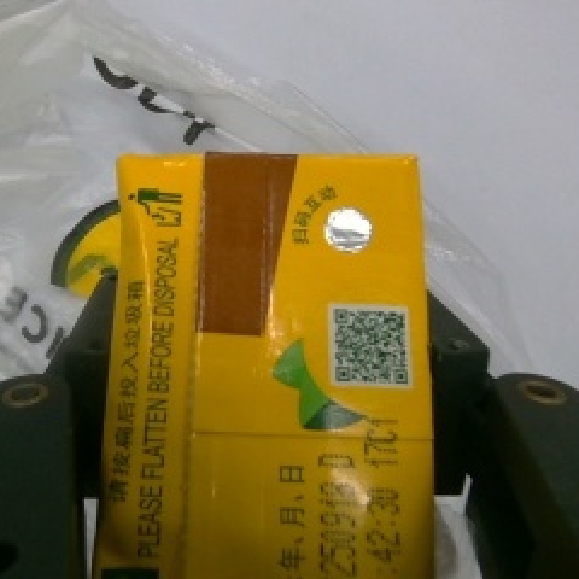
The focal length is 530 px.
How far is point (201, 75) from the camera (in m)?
0.19
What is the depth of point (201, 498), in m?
0.07
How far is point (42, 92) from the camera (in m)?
0.24
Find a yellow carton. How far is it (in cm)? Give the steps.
Location: (268, 440)
Endpoints: (112, 366), (428, 366)
Size in the image = 428 - 112 = 316 px
Physical size: about 4.6 cm
Depth = focal length * physical size / size in the image = 530 * 4.6 / 316 = 7.7 cm
